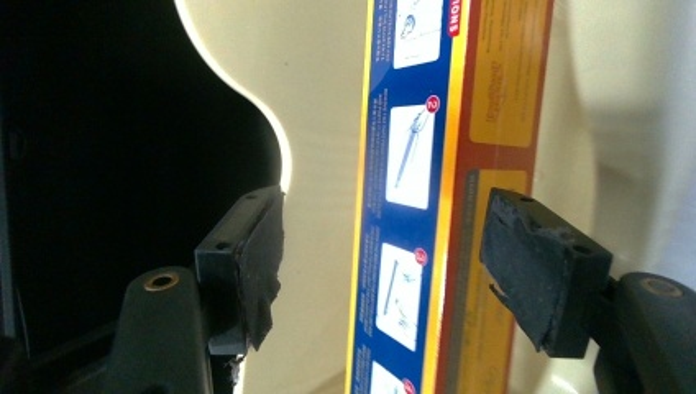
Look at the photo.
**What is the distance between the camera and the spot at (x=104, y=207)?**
74.5 centimetres

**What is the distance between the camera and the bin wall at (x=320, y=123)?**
20.0 centimetres

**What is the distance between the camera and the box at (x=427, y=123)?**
12.7 centimetres

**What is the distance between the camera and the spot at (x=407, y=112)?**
13.5 centimetres

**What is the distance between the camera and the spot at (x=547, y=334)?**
7.4 centimetres

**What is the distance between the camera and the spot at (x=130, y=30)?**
69.9 centimetres

